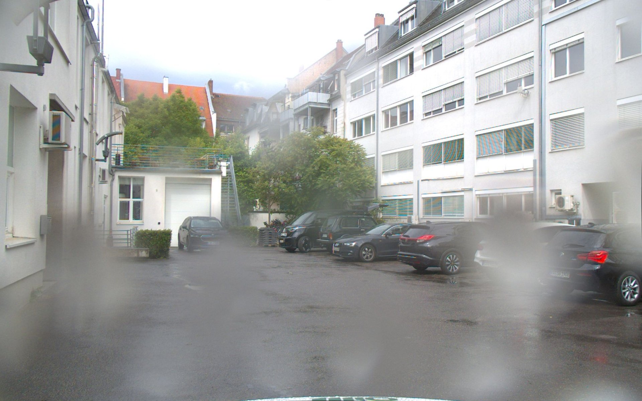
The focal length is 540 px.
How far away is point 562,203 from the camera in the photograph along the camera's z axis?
23338 mm

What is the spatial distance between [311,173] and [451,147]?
33.3 feet

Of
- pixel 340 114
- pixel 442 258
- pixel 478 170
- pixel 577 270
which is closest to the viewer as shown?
pixel 577 270

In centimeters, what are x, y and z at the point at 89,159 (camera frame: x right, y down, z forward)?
(-874, -132, 1997)

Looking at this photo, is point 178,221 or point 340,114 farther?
point 340,114

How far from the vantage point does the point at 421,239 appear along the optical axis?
15280mm

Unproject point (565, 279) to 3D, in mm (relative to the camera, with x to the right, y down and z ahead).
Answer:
(4539, 1493, 10257)

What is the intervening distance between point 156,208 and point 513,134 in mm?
18932

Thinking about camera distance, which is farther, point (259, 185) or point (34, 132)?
point (259, 185)

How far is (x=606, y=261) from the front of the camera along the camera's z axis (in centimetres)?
972

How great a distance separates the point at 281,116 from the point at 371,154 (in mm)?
18536

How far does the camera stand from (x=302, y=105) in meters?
48.0

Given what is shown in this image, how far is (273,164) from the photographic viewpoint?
36.7 m

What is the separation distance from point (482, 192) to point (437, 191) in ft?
13.7

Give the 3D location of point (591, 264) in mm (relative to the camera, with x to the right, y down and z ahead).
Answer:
(4912, 1188, 9992)

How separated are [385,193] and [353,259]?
1830 cm

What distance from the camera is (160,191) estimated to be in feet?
94.5

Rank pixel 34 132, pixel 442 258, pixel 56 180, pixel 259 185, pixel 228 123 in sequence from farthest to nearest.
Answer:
1. pixel 228 123
2. pixel 259 185
3. pixel 442 258
4. pixel 56 180
5. pixel 34 132

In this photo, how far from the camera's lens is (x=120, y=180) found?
28712 mm

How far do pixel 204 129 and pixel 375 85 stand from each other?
29.3 metres

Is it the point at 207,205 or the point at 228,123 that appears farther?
the point at 228,123

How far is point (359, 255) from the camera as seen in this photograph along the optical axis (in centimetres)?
1946

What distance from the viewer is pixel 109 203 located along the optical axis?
28.0m
